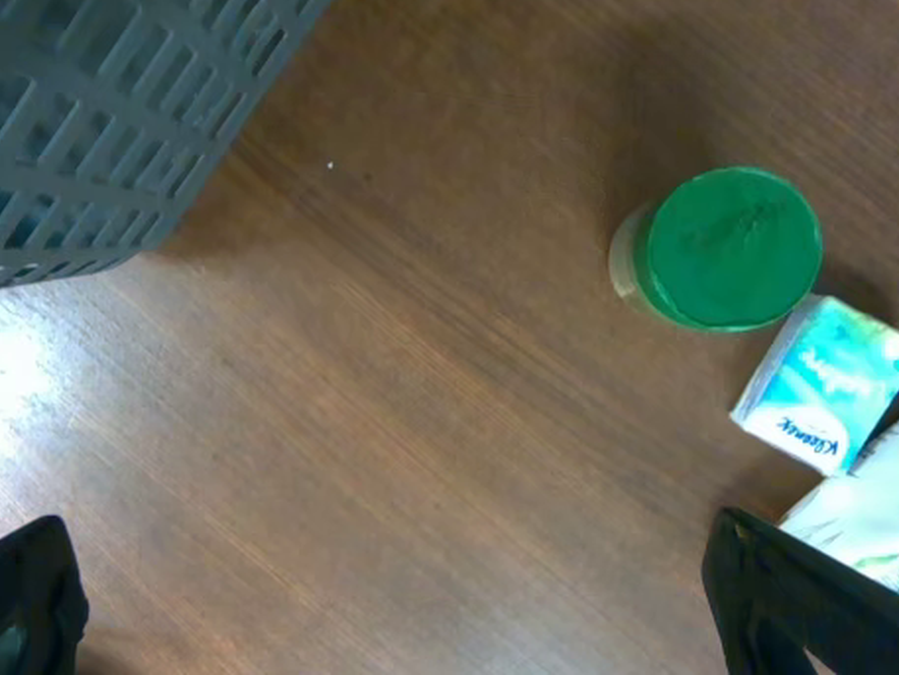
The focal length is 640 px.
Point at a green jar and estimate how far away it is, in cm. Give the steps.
Position in the image: (715, 254)
Edges: (716, 170), (716, 331)
Apparent span = 331 - 170 = 161 px
Actual span ~ 6.4 cm
Depth = focal length * actual span / apparent span = 640 * 6.4 / 161 = 25.4 cm
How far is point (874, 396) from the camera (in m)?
0.294
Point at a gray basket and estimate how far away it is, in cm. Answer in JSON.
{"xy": [10, 103], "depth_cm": 18.9}
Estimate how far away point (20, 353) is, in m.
0.393
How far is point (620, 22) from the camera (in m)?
0.336
